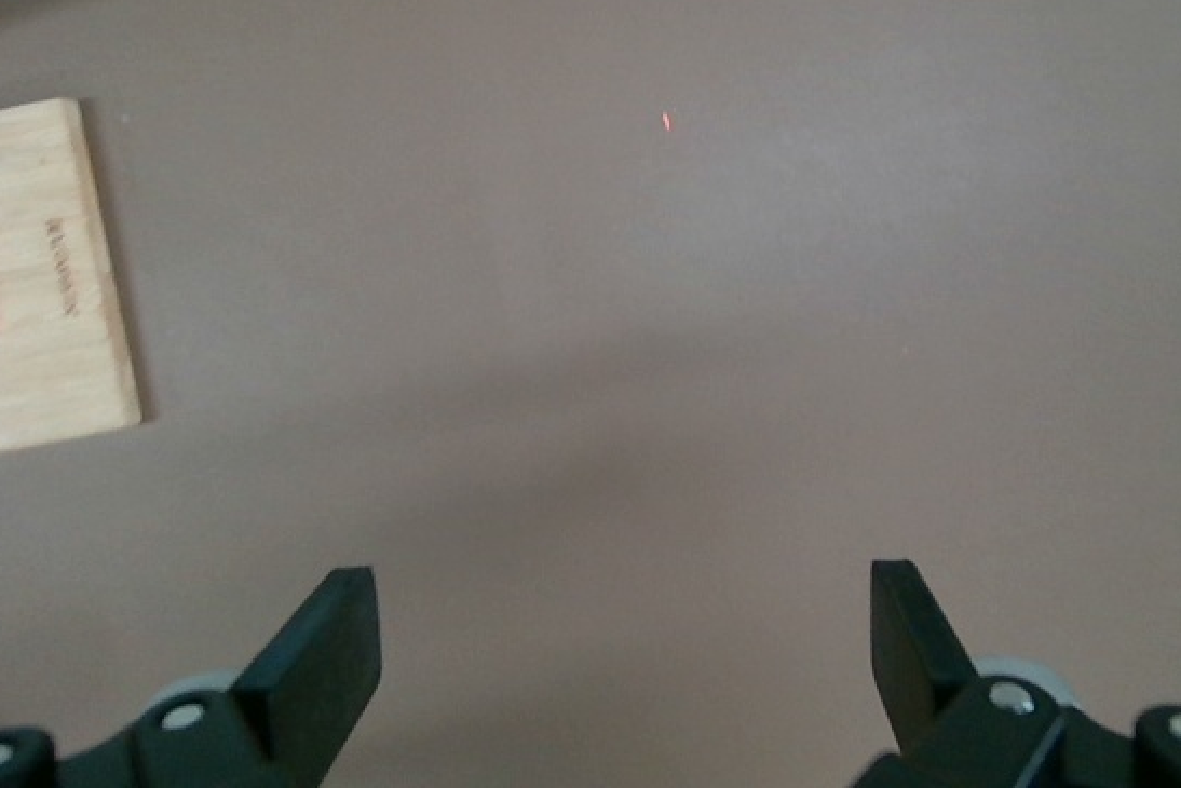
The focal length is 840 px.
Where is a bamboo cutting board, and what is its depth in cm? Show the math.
Position in the image: (52, 294)
Endpoints: (3, 110), (65, 439)
Apparent size = √((65 − 3)² + (439 − 110)²) = 335 px
Actual size ≈ 24.2 cm
Depth = focal length × actual size ÷ apparent size = 840 × 24.2 ÷ 335 = 60.7 cm
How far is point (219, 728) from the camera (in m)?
0.101
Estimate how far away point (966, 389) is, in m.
0.587
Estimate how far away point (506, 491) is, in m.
0.600
